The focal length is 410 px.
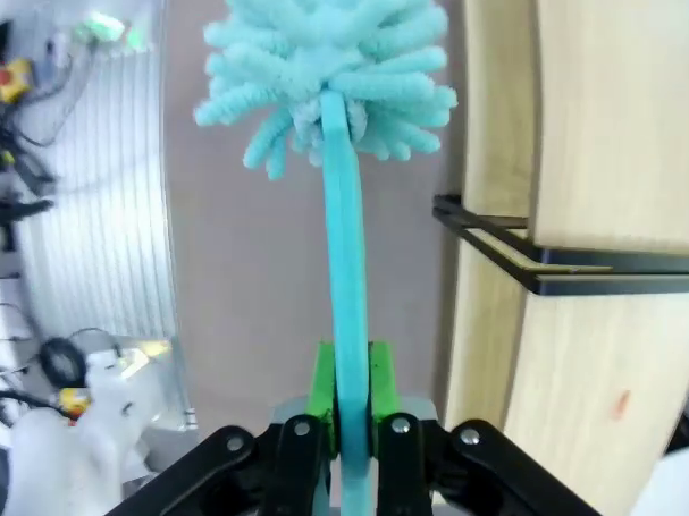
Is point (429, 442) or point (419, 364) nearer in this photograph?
point (429, 442)

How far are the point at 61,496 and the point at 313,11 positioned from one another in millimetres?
679

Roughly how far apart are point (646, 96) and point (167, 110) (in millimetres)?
586

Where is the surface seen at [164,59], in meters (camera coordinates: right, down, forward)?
(-0.269, -0.301, 0.524)

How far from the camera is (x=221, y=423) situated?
26.58 inches

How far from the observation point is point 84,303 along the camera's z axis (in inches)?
30.65

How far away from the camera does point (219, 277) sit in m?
0.61

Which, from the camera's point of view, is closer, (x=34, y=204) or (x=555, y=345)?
(x=555, y=345)

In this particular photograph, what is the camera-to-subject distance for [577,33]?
19.6 cm

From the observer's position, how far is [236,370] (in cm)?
64.4

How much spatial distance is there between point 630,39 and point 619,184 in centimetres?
10.1

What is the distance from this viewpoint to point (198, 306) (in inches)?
24.39

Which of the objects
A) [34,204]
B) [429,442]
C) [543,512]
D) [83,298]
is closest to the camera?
[543,512]

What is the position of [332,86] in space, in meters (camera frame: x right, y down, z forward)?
(-0.004, -0.051, 0.115)

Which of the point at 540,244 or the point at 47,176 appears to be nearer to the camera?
the point at 540,244

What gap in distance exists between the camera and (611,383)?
25.7 centimetres

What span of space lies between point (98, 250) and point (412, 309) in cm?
64.0

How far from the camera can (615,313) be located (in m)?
0.24

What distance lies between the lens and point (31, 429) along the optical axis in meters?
0.45

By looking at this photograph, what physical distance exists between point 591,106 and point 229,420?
699 millimetres

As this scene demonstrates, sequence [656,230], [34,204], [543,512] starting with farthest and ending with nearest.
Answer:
1. [34,204]
2. [656,230]
3. [543,512]

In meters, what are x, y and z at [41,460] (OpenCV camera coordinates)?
(-0.445, 0.295, 0.427)

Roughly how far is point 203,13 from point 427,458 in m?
0.63
